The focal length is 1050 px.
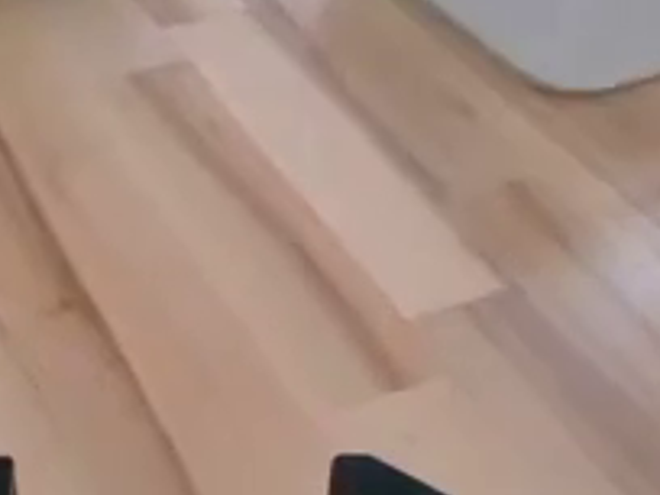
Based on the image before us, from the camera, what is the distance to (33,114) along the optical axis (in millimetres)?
424

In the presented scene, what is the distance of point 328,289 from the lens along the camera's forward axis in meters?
0.369

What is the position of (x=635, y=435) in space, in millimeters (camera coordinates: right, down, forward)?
(89, 57, 340)

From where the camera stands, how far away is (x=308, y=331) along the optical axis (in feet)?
1.157

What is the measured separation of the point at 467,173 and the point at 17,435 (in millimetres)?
210

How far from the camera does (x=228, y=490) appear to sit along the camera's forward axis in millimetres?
299

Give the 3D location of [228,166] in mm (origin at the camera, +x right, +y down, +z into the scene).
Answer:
(-41, -32, 415)

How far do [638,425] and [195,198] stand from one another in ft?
0.552

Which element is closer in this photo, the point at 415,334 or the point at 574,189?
the point at 415,334

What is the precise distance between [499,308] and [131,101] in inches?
6.86

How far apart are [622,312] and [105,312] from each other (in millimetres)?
173

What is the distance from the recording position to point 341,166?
0.424 meters

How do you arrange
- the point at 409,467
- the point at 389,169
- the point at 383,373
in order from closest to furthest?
1. the point at 409,467
2. the point at 383,373
3. the point at 389,169

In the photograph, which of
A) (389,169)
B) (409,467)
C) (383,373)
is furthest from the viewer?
(389,169)

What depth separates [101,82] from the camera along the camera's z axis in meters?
0.448

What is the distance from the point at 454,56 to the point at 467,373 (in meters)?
0.192

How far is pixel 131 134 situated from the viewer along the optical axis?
422 millimetres

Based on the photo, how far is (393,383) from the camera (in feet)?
1.118

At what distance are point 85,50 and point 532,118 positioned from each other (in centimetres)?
19.2

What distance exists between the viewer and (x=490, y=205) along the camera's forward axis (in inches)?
16.35

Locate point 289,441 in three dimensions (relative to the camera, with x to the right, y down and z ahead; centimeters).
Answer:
(-1.3, 5.8, 31.6)

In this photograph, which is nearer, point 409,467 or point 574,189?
point 409,467
